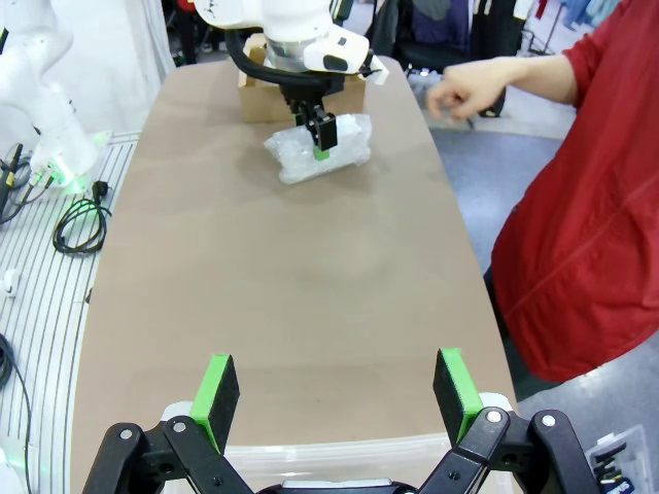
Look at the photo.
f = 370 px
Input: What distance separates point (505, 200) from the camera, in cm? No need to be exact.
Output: approx. 187 centimetres
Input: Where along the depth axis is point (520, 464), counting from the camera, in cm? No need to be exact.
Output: approx. 9 centimetres
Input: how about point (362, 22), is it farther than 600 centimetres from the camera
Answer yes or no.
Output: no
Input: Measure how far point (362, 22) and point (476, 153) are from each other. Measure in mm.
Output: approx. 1734 millimetres
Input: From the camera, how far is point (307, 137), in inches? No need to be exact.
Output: approx. 23 inches
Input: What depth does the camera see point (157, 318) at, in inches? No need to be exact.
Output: approx. 19 inches
